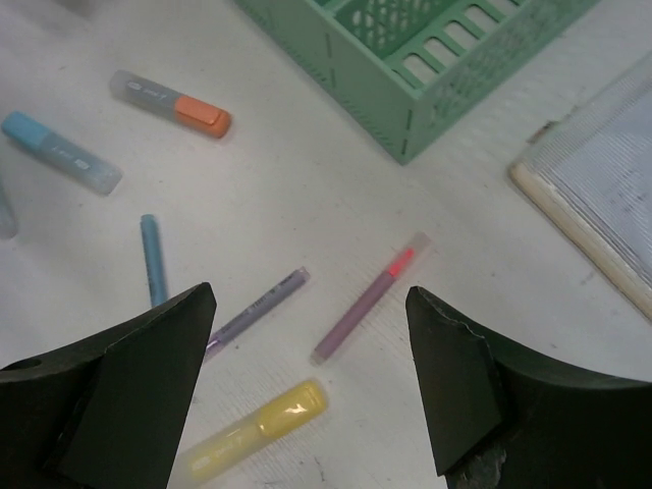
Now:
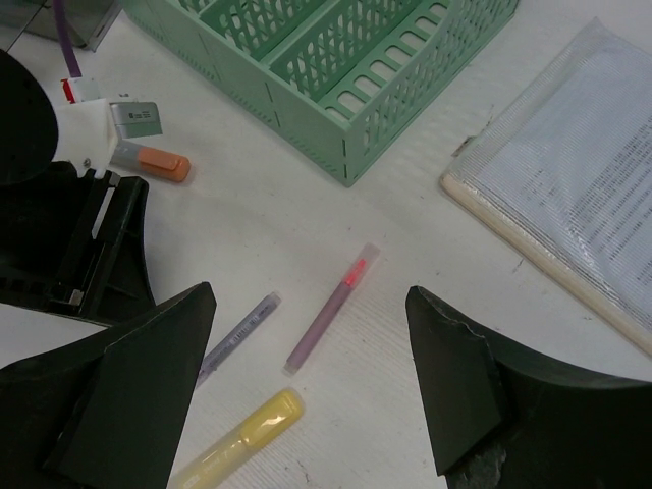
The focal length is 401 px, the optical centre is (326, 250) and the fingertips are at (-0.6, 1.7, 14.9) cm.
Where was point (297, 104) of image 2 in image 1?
[362, 63]
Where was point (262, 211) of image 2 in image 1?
[304, 181]
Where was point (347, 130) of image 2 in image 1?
[418, 101]
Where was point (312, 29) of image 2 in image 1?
out of view
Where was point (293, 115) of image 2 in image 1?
[354, 76]
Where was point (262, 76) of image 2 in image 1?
[324, 26]
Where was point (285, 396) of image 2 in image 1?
[308, 388]
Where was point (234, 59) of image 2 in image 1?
[294, 2]
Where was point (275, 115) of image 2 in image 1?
[331, 74]
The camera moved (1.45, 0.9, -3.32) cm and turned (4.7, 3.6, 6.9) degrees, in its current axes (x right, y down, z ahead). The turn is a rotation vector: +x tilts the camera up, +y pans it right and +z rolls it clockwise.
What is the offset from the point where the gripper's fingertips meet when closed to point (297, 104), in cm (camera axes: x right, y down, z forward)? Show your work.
Same point in image 1: (362, 63)
Lens distortion: small
With the camera's turn undone = (362, 63) rotated by (-4.7, -3.6, -6.9) degrees = (316, 101)
Shift in x = 316 − 297 = 19 px
Pixels from centre = 316 − 326 = -10 px
Depth = (focal length × move right − pixels from centre × move ahead) / shift = (401 × 1.45 − (-10) × (-3.32)) / 19 = (581.45 − 33.2) / 19 = 548.25 / 19 = 28.9 cm
Right of the camera = (x − centre x) × depth / focal length = (297 − 326) × 28.9 / 401 = -2.1 cm
Down from the camera = (y − centre y) × depth / focal length = (104 − 250) × 28.9 / 401 = -10.5 cm
Offset = (right, down, depth) − fingertips = (-2.1, -10.5, 28.9) − (-0.6, 1.7, 14.9) = (-1.5, -12.2, 14.0) cm
Between the fingers? no
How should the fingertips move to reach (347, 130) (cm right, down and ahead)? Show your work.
Same point in image 1: (418, 101)
Lens distortion: small
With the camera's turn undone = (418, 101) rotated by (-4.7, -3.6, -6.9) degrees = (374, 131)
Shift in x = 374 − 347 = 27 px
Pixels from centre = 374 − 326 = 48 px
Depth = (focal length × move right − pixels from centre × move ahead) / shift = (401 × 1.45 − 48 × (-3.32)) / 27 = (581.45 − (-159.36)) / 27 = 740.81 / 27 = 27.4 cm
Right of the camera = (x − centre x) × depth / focal length = (347 − 326) × 27.4 / 401 = 1.4 cm
Down from the camera = (y − centre y) × depth / focal length = (130 − 250) × 27.4 / 401 = -8.2 cm
Offset = (right, down, depth) − fingertips = (1.4, -8.2, 27.4) − (-0.6, 1.7, 14.9) = (2.0, -9.9, 12.5) cm
Between the fingers? no
